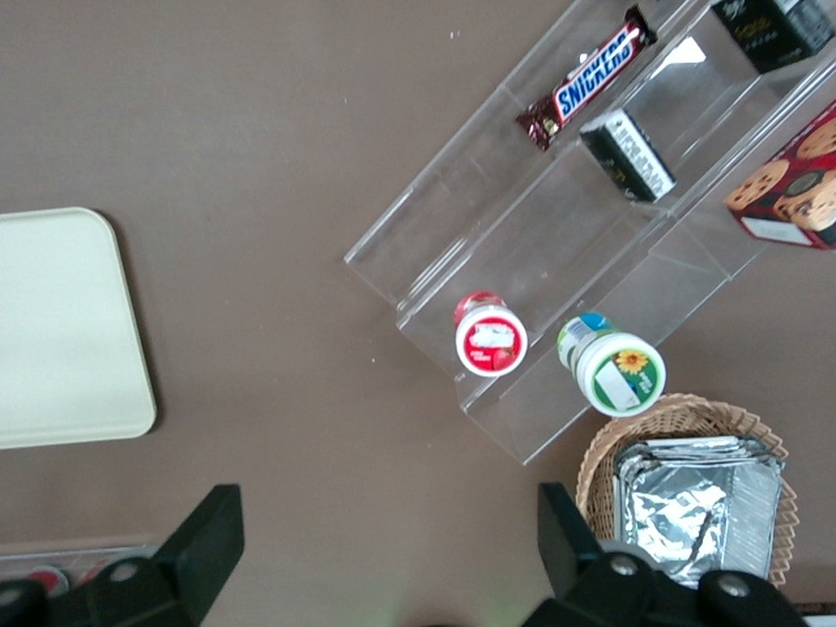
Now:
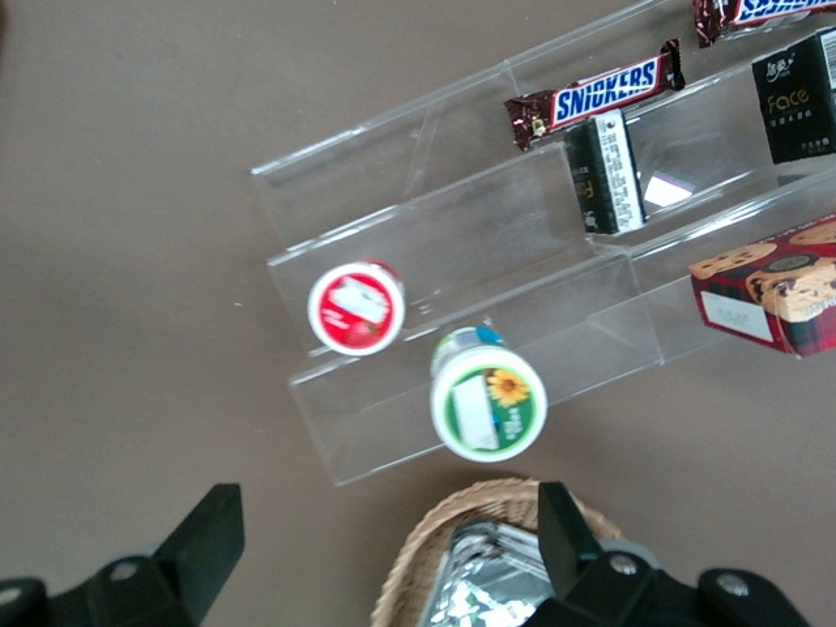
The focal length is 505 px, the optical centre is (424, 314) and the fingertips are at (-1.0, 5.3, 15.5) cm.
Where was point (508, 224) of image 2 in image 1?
[563, 220]
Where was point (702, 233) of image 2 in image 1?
[723, 170]
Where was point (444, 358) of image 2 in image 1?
[571, 352]
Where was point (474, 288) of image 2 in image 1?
[558, 280]
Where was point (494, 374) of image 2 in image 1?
[619, 356]
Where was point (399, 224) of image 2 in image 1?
[480, 257]
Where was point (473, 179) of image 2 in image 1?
[522, 199]
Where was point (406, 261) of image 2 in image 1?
[497, 283]
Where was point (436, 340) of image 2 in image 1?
[554, 337]
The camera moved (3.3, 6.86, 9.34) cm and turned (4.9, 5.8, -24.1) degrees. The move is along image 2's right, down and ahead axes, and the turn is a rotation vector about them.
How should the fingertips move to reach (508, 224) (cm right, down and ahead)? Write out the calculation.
Match in image 1: (563, 220)
Lens distortion: small
Without the rotation = (563, 220) rotated by (-4.9, -5.8, 24.1) degrees = (526, 317)
Shift in y = 317 - 224 = 93 px
Pixels from centre = 317 - 314 = 3 px
Depth = (focal length * move down - pixels from centre * move ahead) / shift = (505 * 6.86 - 3 * 9.34) / 93 = (3464.3 - 28.02) / 93 = 3436.28 / 93 = 36.9 cm
Right of the camera = (x - centre x) * depth / focal length = (508 - 424) * 36.9 / 505 = 6.1 cm
Down from the camera = (y - centre y) * depth / focal length = (224 - 314) * 36.9 / 505 = -6.6 cm
Offset = (right, down, depth) - fingertips = (6.1, -6.6, 36.9) - (-1.0, 5.3, 15.5) = (7.1, -11.9, 21.4) cm
Is that point where the fingertips would close? no
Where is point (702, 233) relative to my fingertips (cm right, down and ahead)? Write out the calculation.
Match in image 1: (723, 170)
Lens distortion: small
Without the rotation = (723, 170) rotated by (-4.9, -5.8, 24.1) degrees = (678, 336)
Shift in y = 336 - 233 = 103 px
Pixels from centre = 336 - 314 = 22 px
Depth = (focal length * move down - pixels from centre * move ahead) / shift = (505 * 6.86 - 22 * 9.34) / 103 = (3464.3 - 205.48) / 103 = 3258.82 / 103 = 31.6 cm
Right of the camera: about 17.5 cm
Down from the camera: about -5.2 cm
Offset = (right, down, depth) - fingertips = (17.5, -5.2, 31.6) - (-1.0, 5.3, 15.5) = (18.5, -10.5, 16.1) cm
Is that point where the fingertips would close? no
